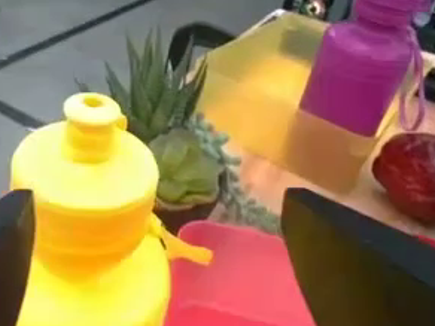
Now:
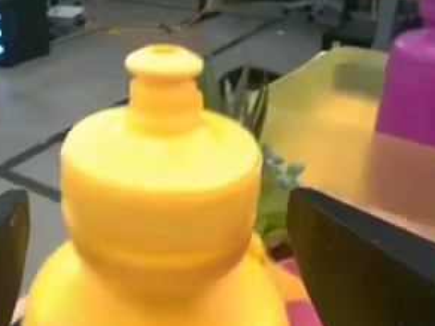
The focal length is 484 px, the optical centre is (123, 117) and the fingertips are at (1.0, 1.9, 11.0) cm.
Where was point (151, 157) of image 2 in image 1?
[76, 178]
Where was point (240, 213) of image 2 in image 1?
[138, 221]
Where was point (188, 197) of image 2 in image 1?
[100, 213]
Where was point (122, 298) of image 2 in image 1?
[51, 270]
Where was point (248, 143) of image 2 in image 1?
[152, 171]
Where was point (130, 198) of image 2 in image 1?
[60, 211]
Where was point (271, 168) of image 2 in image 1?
[199, 138]
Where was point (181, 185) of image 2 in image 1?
[96, 204]
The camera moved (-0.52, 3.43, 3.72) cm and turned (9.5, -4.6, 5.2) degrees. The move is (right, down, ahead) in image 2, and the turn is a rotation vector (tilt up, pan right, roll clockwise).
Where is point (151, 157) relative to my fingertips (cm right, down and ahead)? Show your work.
Same point in image 1: (76, 178)
Lens distortion: small
Without the rotation = (76, 178) rotated by (-9.5, 4.6, -5.2) degrees = (124, 264)
Shift in y = 264 - 157 = 107 px
Pixels from centre = 264 - 117 = 147 px
Depth = (focal length · move down - pixels from centre · move ahead) / shift = (484 · 3.43 - 147 · 3.72) / 107 = (1660.12 - 546.84) / 107 = 1113.28 / 107 = 10.4 cm
Right of the camera = (x - centre x) · depth / focal length = (151 - 123) · 10.4 / 484 = 0.6 cm
Down from the camera = (y - centre y) · depth / focal length = (157 - 117) · 10.4 / 484 = 0.9 cm
From the fingertips = (right, down, depth) - fingertips = (0.6, 0.9, 10.4) - (1.0, 1.9, 11.0) = (-0.4, -1.0, -0.6) cm
Between the fingers? maybe
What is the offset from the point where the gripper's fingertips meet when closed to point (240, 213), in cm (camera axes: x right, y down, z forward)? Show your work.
Same point in image 1: (138, 221)
Lens distortion: small
Without the rotation = (138, 221) rotated by (-9.5, 4.6, -5.2) degrees = (193, 306)
Shift in y = 306 - 213 = 93 px
Pixels from centre = 306 - 117 = 189 px
Depth = (focal length · move down - pixels from centre · move ahead) / shift = (484 · 3.43 - 189 · 3.72) / 93 = (1660.12 - 703.08) / 93 = 957.04 / 93 = 10.3 cm
Right of the camera = (x - centre x) · depth / focal length = (240 - 123) · 10.3 / 484 = 2.5 cm
Down from the camera = (y - centre y) · depth / focal length = (213 - 117) · 10.3 / 484 = 2.0 cm
From the fingertips = (right, down, depth) - fingertips = (2.5, 2.0, 10.3) - (1.0, 1.9, 11.0) = (1.5, 0.1, -0.7) cm
Between the fingers? yes
